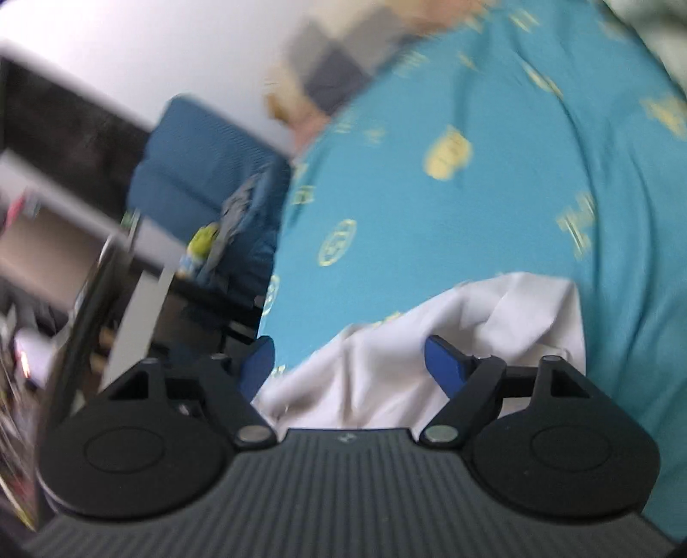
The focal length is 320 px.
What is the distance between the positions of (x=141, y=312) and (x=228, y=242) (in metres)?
0.415

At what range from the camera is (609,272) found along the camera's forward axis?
0.521 ft

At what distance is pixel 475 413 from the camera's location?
63mm

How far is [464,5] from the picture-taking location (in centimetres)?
49.9

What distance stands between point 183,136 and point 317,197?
0.965 meters

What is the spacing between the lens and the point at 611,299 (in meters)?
0.149

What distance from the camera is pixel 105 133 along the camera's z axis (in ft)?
4.042

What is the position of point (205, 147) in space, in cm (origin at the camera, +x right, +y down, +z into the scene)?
(-61.1, -51.1, 120.0)

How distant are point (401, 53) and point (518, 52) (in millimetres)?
386

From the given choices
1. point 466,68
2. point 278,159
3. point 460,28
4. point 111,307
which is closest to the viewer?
point 466,68

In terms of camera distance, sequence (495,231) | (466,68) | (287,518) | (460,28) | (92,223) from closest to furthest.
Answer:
(287,518)
(495,231)
(466,68)
(460,28)
(92,223)

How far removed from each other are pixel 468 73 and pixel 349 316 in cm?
39.5

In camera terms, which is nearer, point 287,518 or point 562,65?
point 287,518

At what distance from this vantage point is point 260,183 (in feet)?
3.594

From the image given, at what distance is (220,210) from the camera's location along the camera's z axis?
138.4 cm

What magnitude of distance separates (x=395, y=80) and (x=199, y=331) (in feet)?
4.778

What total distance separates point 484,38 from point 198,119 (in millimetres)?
1143

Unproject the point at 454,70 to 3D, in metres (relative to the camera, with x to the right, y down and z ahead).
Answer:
(0.169, -0.316, 0.422)

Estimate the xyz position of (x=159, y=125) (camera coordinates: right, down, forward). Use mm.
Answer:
(-827, -618, 1116)

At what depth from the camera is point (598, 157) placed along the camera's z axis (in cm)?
19.9

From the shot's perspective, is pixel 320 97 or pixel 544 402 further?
pixel 320 97

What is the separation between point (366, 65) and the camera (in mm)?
688
